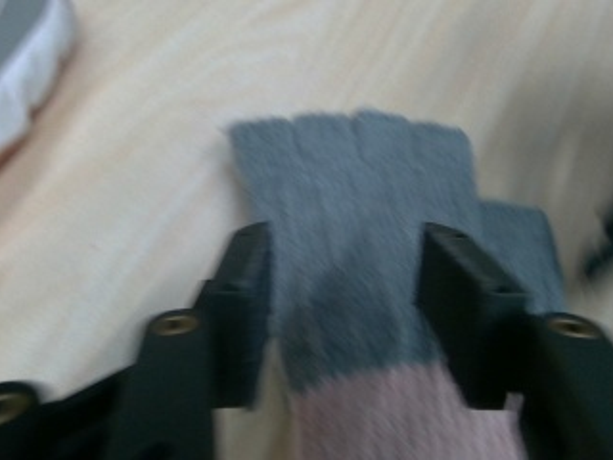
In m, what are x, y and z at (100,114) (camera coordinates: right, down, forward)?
(-0.082, -0.046, 0.166)

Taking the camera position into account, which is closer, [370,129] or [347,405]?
[347,405]

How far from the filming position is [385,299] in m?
0.14

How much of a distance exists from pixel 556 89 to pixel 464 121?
60mm

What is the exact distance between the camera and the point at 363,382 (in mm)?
121

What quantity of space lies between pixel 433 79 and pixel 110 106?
0.14 m

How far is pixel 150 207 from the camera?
0.15 m

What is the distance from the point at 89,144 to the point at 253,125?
63 mm

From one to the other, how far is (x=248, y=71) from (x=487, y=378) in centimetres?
15.8

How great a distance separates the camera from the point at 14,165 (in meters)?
0.15

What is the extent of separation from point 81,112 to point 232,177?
66mm

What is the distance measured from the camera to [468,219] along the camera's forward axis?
0.546 feet

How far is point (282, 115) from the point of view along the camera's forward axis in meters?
0.18

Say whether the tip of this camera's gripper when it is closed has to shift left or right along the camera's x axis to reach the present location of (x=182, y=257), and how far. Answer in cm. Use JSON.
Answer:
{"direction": "left", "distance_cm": 5.5}

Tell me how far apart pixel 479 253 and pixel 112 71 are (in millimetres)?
164

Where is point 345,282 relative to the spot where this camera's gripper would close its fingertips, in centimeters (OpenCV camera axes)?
(0.2, 1.0, 2.6)

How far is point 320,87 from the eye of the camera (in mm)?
187

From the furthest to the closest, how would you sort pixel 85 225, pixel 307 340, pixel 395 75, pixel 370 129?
pixel 395 75 > pixel 370 129 > pixel 85 225 > pixel 307 340

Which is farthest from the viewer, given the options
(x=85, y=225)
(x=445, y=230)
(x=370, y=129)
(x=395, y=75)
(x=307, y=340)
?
(x=395, y=75)

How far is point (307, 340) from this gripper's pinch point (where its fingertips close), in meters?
0.03

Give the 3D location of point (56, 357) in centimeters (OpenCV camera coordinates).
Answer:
(-7.9, 4.0, 13.1)

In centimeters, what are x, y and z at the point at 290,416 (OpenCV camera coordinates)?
(-0.5, 5.8, 12.9)

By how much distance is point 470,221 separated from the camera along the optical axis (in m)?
0.17

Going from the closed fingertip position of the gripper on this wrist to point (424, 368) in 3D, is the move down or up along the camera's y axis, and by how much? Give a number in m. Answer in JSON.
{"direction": "down", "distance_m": 0.035}

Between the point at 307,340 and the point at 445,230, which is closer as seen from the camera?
the point at 445,230

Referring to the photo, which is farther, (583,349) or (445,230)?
(445,230)

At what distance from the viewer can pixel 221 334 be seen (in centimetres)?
7.4
